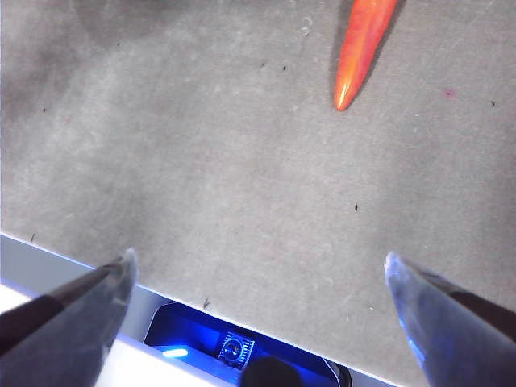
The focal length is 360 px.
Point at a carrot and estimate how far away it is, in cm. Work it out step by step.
Pixel: (369, 18)
Opposite edges: (342, 45), (372, 57)
Size in pixels = √((372 − 342)² + (57 − 45)²) = 32 px
True size ≈ 3.0 cm
Distance = focal length × true size / size in pixels = 360 × 3.0 / 32 = 33.8 cm
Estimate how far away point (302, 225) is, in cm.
33.4
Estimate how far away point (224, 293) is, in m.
0.335
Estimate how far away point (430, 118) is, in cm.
32.9
